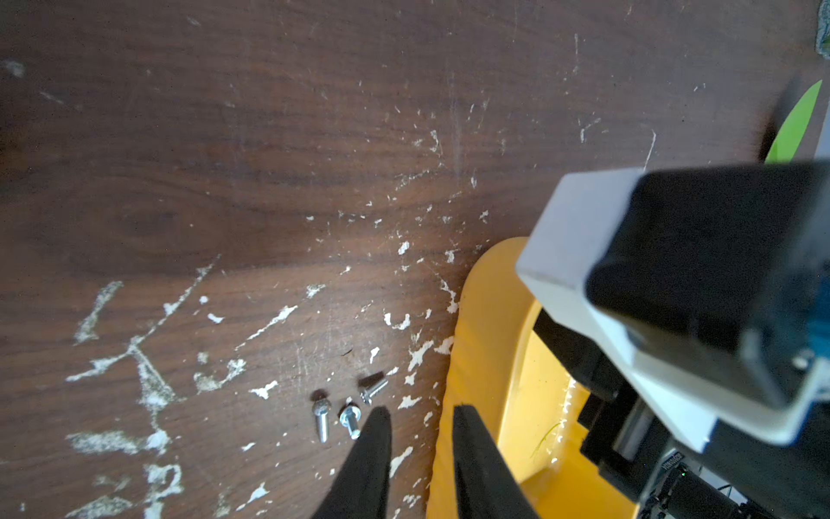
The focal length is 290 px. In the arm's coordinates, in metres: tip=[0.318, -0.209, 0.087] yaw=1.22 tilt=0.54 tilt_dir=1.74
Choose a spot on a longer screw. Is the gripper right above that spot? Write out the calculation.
Longer screw: pixel (373, 390)
Spot straight below the gripper: (356, 328)
Offset right in the picture ≈ 0.007 m
Offset up in the picture ≈ -0.037 m
Picture right, in the arm's axes = (cos(yaw), sin(yaw)) = (cos(1.22), sin(1.22)) = (0.344, 0.939)
Picture up, in the arm's axes = (-sin(yaw), cos(yaw)) = (-0.939, 0.344)
Move = offset right · picture right + offset up · picture up = 0.007 · (0.344, 0.939) + (-0.037) · (-0.939, 0.344) = (0.037, -0.006) m
New position = tip + move = (0.318, -0.209) + (0.037, -0.006) = (0.355, -0.215) m
Length of the move = √(0.037² + (-0.006)²) = 0.037 m
Lined up (within 0.02 m)? 0.037 ≥ 0.02, so no
